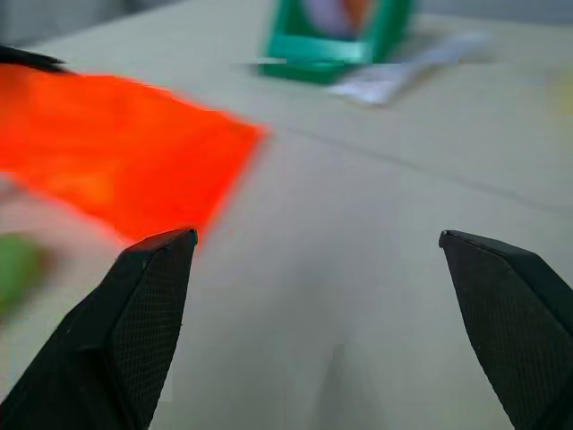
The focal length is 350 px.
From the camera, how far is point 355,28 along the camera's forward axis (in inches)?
16.09

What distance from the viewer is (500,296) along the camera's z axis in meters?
0.073

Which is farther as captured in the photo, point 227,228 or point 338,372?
point 227,228

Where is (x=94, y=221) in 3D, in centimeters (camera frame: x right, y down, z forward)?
(-13.2, 0.5, 24.5)

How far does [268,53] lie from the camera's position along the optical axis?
0.395 metres

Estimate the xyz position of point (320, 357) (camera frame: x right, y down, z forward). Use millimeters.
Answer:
(18, 66, 163)

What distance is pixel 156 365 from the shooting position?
0.229 ft

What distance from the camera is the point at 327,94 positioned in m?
0.387

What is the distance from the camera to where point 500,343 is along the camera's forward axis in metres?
0.072

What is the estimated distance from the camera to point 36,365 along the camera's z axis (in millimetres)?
54

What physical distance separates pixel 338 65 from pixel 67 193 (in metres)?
0.285

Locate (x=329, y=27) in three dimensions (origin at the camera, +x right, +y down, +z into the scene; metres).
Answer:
(0.053, -0.213, 0.399)

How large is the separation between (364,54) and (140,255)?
1.166 feet

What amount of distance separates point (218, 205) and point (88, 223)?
91 millimetres

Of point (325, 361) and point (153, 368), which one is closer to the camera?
point (153, 368)

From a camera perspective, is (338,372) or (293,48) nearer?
(338,372)

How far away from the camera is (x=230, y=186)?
268 millimetres

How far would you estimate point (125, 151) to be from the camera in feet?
0.887

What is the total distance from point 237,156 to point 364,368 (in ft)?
0.635

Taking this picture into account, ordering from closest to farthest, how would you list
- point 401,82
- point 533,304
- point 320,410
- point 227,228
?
point 533,304 → point 320,410 → point 227,228 → point 401,82

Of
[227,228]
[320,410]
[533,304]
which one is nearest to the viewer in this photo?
[533,304]

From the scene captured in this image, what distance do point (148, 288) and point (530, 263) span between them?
75 millimetres
